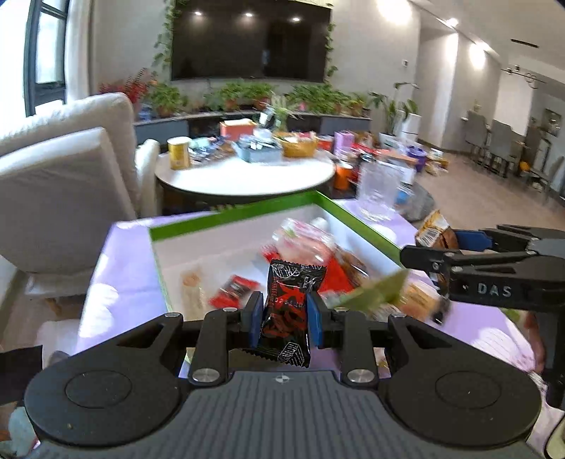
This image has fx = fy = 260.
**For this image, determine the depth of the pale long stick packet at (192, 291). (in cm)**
30.6 cm.

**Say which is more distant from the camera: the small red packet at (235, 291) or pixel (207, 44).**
Pixel (207, 44).

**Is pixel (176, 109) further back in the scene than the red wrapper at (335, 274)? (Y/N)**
Y.

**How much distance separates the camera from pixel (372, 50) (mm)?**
2370 mm.

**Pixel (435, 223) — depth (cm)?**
19.6 cm.

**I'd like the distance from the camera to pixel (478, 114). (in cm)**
282.1 cm.

